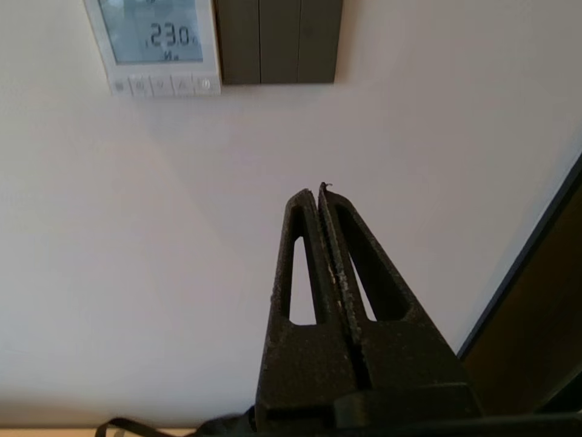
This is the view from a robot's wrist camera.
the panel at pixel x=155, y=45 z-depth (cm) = 26
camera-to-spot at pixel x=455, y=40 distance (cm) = 28
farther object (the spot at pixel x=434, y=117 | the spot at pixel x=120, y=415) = spot at pixel x=120, y=415
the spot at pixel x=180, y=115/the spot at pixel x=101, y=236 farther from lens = spot at pixel x=101, y=236
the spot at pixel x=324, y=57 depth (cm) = 28
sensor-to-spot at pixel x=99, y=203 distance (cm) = 34
